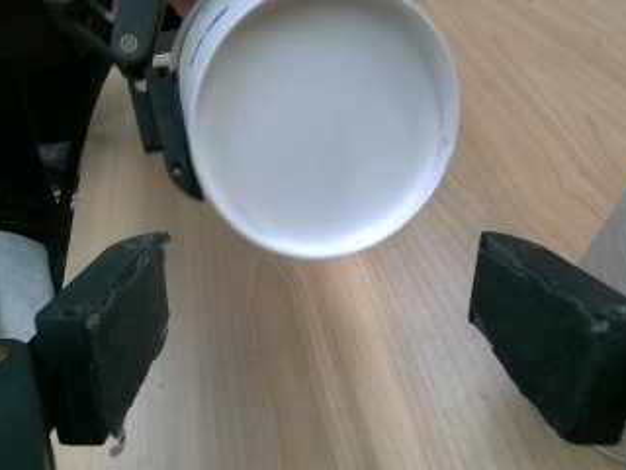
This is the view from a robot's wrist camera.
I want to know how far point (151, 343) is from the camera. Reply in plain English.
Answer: The depth is 0.085 metres.
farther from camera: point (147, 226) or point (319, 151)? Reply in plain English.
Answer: point (147, 226)
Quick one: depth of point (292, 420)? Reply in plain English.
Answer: Roughly 0.191 metres from the viewpoint.
